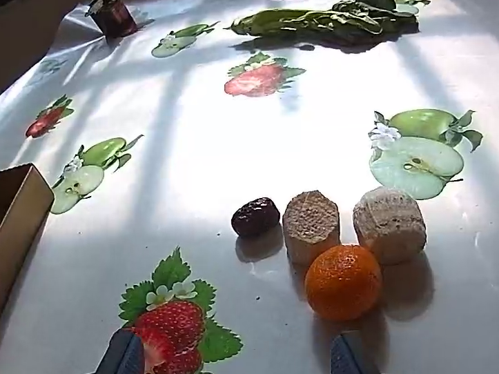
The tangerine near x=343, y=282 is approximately 1.3 in in width.
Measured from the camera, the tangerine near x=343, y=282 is 6.8 in away.
